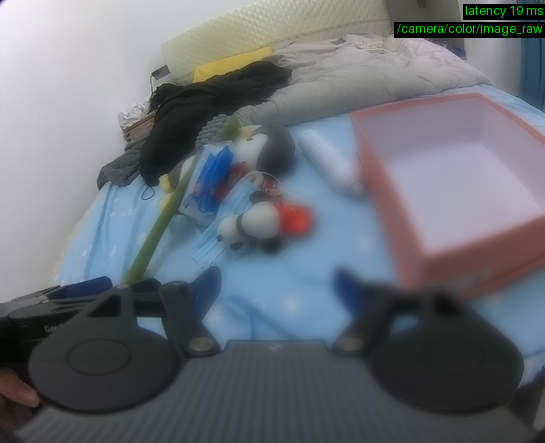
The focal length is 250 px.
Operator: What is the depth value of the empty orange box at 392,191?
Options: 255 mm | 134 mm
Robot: 255 mm
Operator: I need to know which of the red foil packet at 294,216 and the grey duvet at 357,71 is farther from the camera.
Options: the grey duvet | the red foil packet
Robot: the grey duvet
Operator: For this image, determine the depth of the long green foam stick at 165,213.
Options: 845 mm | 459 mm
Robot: 459 mm
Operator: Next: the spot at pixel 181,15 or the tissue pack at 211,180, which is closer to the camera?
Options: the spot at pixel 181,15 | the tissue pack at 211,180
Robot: the tissue pack at 211,180
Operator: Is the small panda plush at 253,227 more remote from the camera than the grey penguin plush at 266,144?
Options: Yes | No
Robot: No
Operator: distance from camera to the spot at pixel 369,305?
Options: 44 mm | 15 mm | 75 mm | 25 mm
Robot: 75 mm
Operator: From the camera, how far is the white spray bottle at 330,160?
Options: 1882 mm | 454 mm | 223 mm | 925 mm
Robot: 454 mm
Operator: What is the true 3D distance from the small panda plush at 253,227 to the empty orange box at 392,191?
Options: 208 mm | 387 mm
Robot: 208 mm
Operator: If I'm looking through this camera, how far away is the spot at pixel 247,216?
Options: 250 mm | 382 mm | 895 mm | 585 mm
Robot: 382 mm
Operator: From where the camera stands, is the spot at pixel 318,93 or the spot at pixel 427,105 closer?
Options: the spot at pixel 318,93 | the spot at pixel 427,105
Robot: the spot at pixel 427,105
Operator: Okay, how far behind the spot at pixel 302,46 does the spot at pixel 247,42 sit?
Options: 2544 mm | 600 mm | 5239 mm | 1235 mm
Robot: 600 mm
